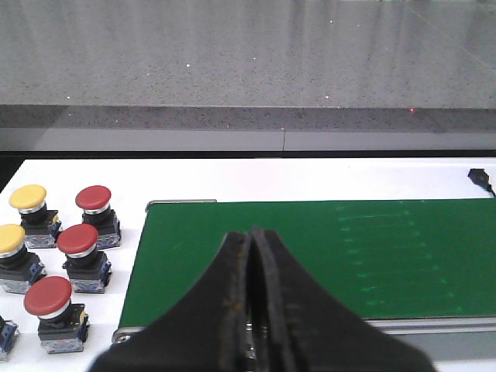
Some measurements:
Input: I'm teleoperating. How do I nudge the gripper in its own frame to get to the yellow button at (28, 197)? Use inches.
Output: left: 9.5 inches / down: 4.2 inches / forward: 11.8 inches
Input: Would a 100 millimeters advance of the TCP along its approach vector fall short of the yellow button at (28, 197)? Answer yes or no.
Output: yes
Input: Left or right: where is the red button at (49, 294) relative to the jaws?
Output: left
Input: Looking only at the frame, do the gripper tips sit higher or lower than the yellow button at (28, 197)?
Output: lower
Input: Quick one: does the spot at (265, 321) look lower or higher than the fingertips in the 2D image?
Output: lower
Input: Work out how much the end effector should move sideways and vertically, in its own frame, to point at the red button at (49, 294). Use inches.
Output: left: 6.6 inches / down: 5.7 inches
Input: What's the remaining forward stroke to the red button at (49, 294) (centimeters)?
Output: 17.8 centimeters
